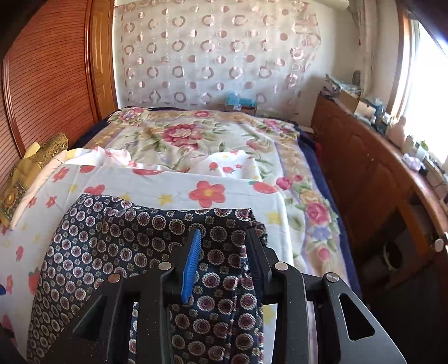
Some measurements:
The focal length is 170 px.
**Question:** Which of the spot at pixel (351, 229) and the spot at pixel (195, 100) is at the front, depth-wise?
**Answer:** spot at pixel (351, 229)

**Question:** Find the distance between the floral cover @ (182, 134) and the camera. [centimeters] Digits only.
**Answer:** 103.7

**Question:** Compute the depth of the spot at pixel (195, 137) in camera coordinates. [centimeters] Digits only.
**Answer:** 101.6

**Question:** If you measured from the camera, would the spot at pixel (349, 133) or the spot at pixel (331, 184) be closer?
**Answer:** spot at pixel (349, 133)

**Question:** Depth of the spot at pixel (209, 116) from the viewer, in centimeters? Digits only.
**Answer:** 124.1

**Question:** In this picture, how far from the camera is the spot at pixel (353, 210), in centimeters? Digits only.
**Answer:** 101.1

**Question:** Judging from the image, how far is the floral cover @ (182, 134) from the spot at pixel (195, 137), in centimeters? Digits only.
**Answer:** 9.8

